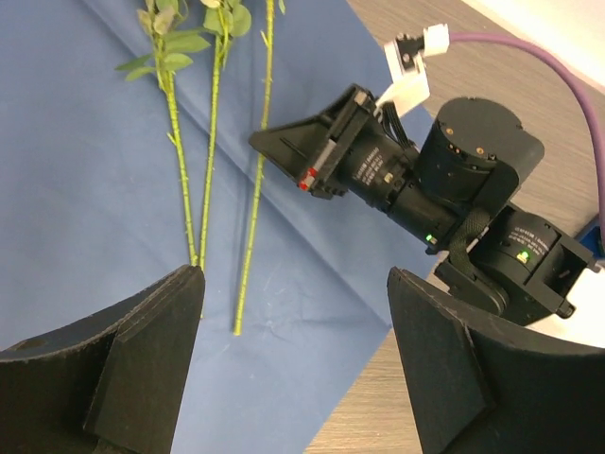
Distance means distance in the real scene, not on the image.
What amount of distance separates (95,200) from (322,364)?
29.7 cm

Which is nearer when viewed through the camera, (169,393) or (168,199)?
(169,393)

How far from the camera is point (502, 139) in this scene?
23.3cm

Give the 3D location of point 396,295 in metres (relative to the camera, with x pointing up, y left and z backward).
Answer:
(-0.024, -0.034, -0.136)

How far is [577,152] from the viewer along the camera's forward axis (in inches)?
27.14

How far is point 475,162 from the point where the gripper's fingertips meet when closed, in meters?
0.151

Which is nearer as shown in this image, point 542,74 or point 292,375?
point 292,375

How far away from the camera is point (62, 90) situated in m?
0.338

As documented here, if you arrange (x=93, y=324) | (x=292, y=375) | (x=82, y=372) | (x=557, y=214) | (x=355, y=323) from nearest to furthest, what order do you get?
(x=82, y=372)
(x=93, y=324)
(x=292, y=375)
(x=355, y=323)
(x=557, y=214)

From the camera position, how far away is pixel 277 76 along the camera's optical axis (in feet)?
1.416

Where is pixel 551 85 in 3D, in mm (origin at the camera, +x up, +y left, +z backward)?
(262, -454, -671)

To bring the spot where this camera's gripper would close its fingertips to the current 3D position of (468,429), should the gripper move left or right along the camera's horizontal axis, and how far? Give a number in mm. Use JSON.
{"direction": "right", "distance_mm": 39}

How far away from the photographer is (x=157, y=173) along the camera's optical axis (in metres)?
0.368

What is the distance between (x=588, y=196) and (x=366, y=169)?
62.2 centimetres

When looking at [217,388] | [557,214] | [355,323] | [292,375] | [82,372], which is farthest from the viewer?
[557,214]

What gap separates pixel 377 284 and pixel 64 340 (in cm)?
42.1

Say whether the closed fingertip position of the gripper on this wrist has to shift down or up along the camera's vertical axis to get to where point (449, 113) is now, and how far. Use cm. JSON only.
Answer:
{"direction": "up", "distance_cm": 9.3}

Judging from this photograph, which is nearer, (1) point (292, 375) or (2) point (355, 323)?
(1) point (292, 375)

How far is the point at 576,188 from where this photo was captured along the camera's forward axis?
68.0 cm

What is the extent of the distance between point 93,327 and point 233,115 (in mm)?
352

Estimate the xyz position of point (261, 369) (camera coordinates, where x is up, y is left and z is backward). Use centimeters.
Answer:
(-15.1, 4.5, -39.9)

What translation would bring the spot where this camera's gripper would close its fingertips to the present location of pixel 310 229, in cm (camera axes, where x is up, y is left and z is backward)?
(1.8, -1.2, -28.6)

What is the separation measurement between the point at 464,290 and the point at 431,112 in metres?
0.345

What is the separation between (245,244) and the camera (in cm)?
40.1

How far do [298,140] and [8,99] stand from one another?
0.837ft

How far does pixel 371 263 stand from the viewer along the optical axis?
468 mm

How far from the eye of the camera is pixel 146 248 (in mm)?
359
